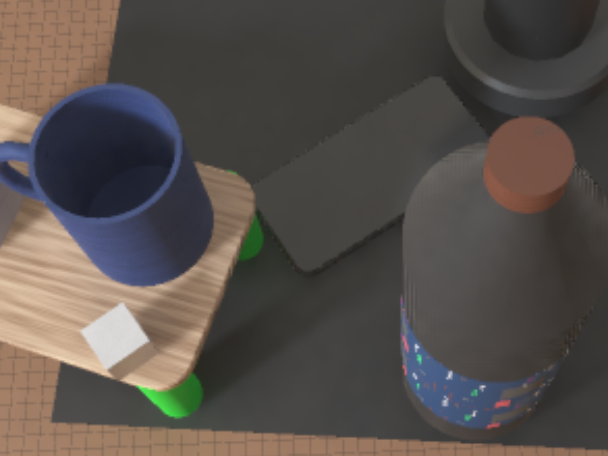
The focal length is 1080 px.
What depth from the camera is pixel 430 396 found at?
579mm

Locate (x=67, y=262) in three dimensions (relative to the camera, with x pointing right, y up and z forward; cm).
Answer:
(-13.2, -1.9, 61.7)

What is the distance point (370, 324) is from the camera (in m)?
0.671

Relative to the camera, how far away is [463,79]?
0.711 metres

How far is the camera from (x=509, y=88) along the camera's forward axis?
684 millimetres

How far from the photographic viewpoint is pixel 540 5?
62.9cm

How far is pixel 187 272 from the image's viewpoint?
0.609 metres

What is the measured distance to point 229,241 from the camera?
2.011 ft

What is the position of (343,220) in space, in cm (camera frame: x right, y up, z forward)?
(2.5, 0.5, 68.8)

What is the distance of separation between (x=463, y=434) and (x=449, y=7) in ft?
0.915

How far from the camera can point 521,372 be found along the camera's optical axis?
47.9cm

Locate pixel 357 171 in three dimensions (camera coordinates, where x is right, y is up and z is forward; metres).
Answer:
(0.035, 0.037, 0.700)

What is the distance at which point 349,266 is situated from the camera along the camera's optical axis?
68.6 cm
